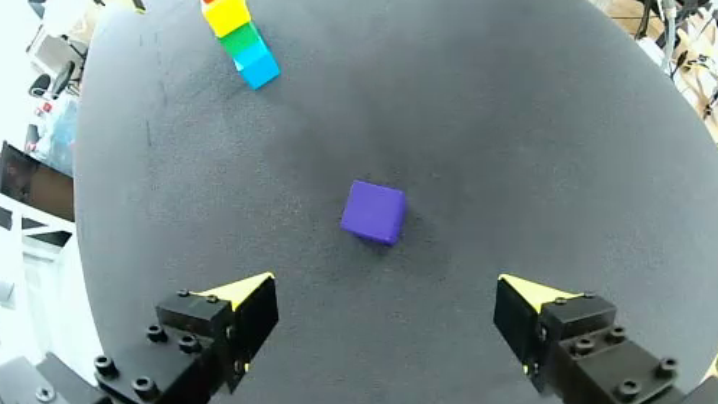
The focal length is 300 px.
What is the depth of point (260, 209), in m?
0.212
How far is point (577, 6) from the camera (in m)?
0.253
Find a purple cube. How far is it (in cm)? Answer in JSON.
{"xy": [374, 212], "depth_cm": 17.3}
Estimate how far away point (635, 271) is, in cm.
16.1
